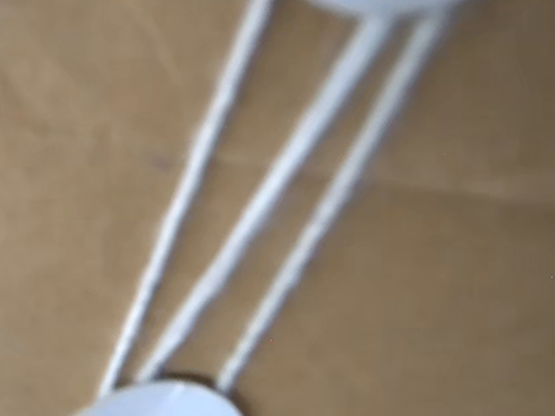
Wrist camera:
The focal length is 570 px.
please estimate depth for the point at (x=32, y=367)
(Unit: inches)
2.4 inches
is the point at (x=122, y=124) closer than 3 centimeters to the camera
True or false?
false
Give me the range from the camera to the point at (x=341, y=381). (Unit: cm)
6.9 centimeters
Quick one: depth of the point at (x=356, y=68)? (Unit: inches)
2.0 inches
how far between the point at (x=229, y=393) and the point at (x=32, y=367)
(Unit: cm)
2.4 centimeters
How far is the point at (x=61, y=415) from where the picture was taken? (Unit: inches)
2.6 inches
